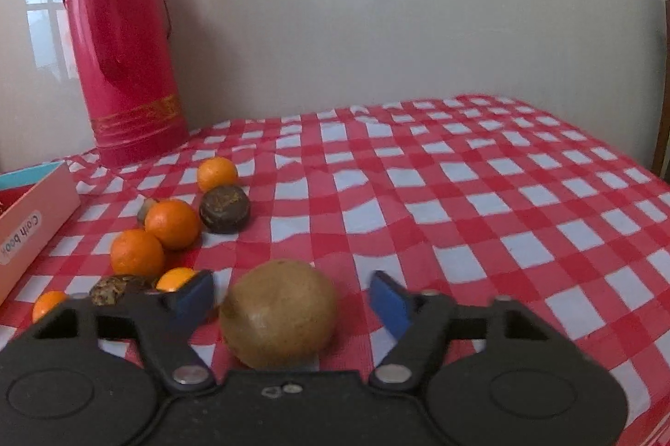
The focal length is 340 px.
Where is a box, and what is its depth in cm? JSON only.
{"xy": [2, 247], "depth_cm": 21.7}
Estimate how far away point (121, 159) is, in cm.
44.1
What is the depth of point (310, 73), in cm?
54.2
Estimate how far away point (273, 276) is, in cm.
15.2
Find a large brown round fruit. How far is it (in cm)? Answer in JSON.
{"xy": [279, 313], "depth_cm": 13.8}
